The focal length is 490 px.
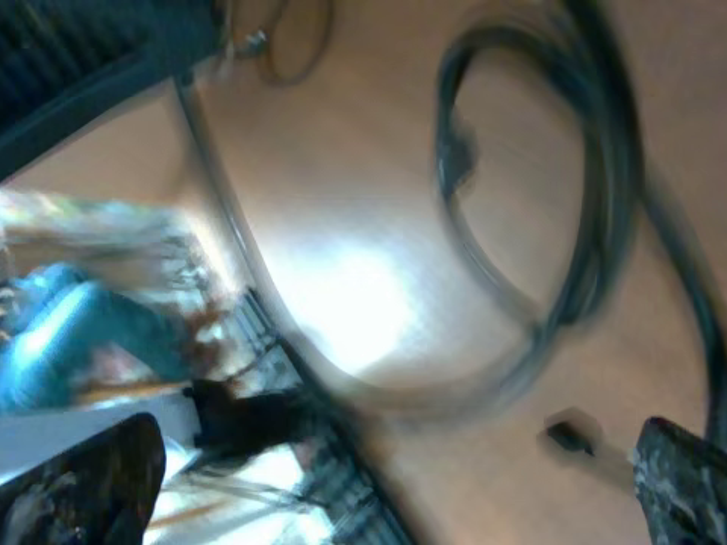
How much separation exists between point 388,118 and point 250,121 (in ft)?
0.968

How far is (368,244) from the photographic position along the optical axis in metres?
0.540

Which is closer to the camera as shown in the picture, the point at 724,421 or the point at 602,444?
the point at 724,421

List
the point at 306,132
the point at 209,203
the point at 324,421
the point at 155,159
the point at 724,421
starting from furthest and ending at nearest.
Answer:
the point at 155,159
the point at 209,203
the point at 306,132
the point at 324,421
the point at 724,421

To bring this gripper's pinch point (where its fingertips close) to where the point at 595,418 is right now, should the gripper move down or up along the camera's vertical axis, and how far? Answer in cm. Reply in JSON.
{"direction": "down", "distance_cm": 7.4}

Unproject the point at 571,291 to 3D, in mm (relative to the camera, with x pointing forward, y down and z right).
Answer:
(369, 15, 162)

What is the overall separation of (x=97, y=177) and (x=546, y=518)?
81.8 centimetres

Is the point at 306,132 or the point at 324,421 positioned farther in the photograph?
the point at 306,132

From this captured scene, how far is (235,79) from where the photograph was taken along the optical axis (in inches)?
30.82

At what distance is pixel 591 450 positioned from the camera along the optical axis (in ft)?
1.157

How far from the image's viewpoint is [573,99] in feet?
1.230

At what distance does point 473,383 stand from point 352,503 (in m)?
0.197

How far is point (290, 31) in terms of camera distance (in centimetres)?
67.6

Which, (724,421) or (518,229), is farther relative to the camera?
(518,229)

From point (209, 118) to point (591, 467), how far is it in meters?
0.761

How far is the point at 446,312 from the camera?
0.459 meters

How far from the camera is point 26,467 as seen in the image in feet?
1.167

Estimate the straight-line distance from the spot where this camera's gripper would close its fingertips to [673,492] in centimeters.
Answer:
4.9

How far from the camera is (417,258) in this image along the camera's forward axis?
19.22 inches

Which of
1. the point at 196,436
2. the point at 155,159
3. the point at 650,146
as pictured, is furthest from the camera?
the point at 155,159

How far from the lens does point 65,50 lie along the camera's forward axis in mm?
105

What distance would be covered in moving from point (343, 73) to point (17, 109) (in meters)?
0.518

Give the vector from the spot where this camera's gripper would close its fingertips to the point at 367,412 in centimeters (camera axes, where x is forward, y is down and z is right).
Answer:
(43.6, 11.6, -0.2)

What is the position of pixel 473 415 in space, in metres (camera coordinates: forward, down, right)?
(0.431, 0.127, 0.098)

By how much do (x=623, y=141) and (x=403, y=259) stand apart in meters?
0.232

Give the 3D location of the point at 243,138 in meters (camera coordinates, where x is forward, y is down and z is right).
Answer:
(0.755, -0.202, -0.180)

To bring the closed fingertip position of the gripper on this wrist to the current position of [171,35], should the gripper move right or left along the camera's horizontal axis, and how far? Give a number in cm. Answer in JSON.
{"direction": "left", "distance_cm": 4.8}
